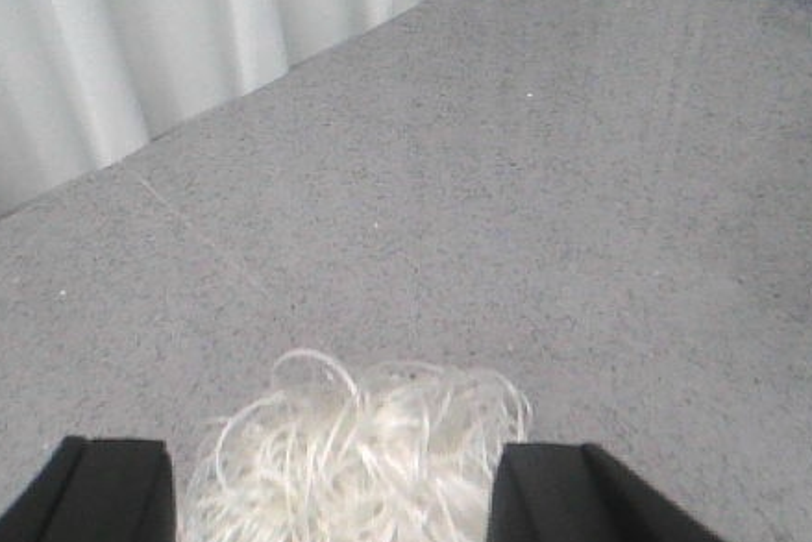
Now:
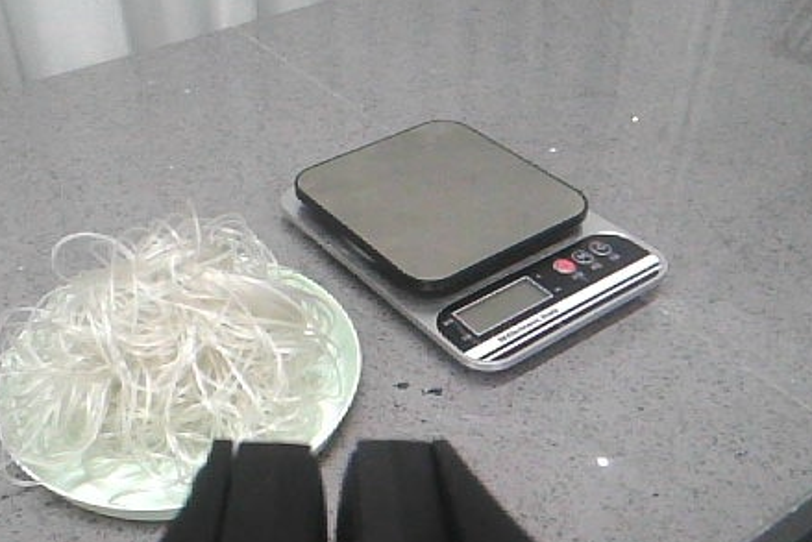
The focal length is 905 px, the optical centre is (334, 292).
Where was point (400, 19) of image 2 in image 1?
[327, 130]
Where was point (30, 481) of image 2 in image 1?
out of view
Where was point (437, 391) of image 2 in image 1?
out of view
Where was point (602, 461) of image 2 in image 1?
out of view
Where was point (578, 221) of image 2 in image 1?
out of view
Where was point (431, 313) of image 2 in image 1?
out of view
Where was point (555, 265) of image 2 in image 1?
out of view
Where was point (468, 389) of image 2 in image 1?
out of view
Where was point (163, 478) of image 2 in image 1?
out of view
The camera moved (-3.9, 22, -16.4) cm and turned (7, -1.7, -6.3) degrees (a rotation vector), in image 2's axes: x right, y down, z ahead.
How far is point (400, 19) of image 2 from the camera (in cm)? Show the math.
Match in image 1: (327, 130)
Lens distortion: small
With the camera's turn undone = (327, 130) rotated by (-7, 1.7, 6.3) degrees = (365, 244)
Shift in y = 244 - 19 = 225 px
Pixels from centre = 244 - 292 = -48 px
Depth = (focal length · move down - pixels from centre · move ahead) / shift = (905 · 22 - (-48) · (-16.4)) / 225 = (19910 - 787.2) / 225 = 19122.8 / 225 = 85.0 cm
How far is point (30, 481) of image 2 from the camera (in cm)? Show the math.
Match in image 1: out of view, so can't triangulate
Estimated depth ≈ 43.2 cm
